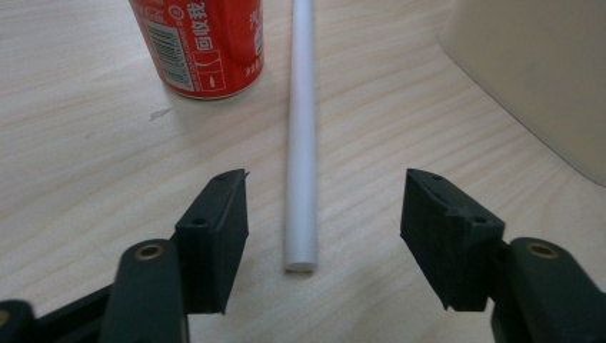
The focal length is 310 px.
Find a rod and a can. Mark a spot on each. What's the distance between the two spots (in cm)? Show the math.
Rod: at (300, 136), depth ≈ 14.5 cm
Can: at (197, 43), depth ≈ 12.5 cm
Gap in the image plane ≈ 5.5 cm
Depth gap = 14.5 - 12.5 = 2.0 cm
Total distance = sqrt(gap in the image plane^2 + depth gap^2) = sqrt(5.5^2 + 2.0^2) = 5.9 cm
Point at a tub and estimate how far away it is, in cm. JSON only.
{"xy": [543, 79], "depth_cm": 14.9}
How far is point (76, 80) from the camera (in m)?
0.16
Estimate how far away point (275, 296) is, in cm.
11.2
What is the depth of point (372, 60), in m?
0.18
